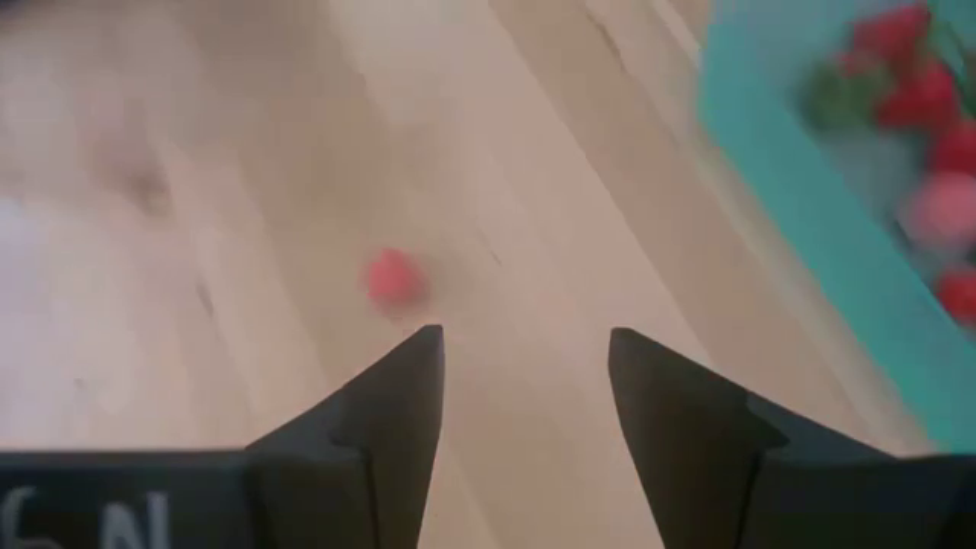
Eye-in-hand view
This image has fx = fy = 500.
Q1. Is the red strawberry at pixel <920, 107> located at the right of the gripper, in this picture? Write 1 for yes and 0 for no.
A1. 1

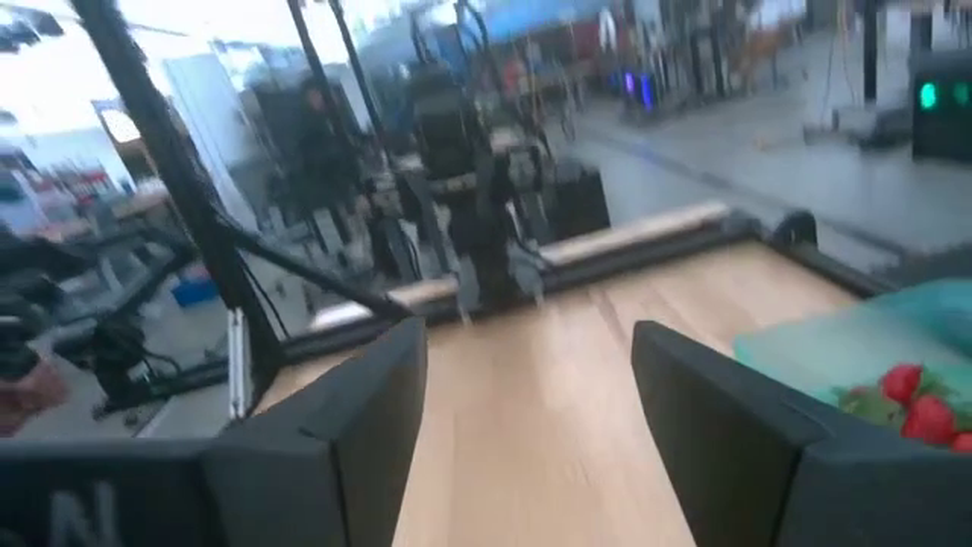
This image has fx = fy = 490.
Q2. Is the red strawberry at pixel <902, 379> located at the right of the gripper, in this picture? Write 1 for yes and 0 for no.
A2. 1

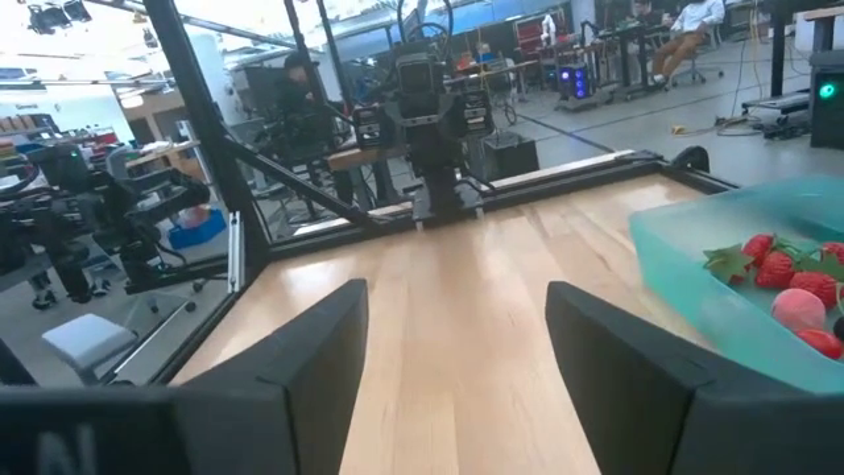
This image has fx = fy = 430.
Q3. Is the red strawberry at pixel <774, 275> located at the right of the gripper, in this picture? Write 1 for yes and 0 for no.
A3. 1

